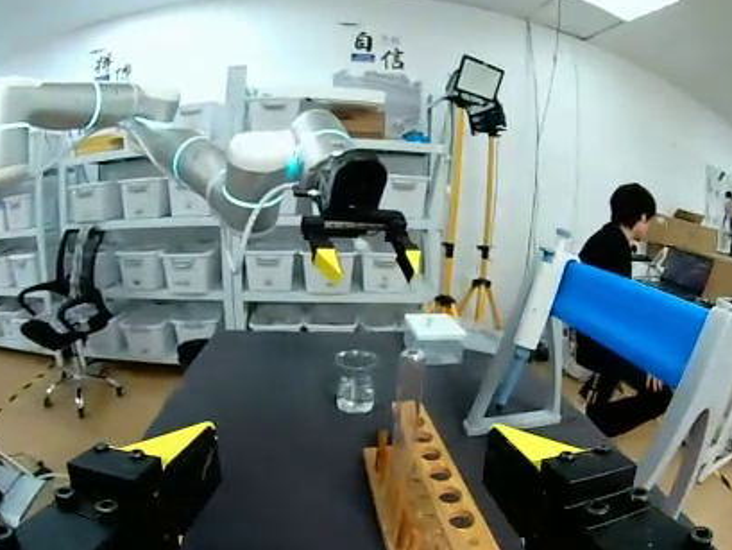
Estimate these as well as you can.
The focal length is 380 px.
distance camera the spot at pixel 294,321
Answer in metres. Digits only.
2.24

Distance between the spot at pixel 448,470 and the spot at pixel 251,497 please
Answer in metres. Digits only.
0.22

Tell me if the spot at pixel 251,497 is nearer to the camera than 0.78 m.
yes

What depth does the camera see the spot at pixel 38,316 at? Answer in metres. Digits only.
1.52

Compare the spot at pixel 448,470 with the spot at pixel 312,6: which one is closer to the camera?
spot at pixel 448,470

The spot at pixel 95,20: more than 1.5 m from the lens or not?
yes

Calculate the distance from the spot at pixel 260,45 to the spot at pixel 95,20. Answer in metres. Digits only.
1.53

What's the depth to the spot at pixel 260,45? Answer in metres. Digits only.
2.19

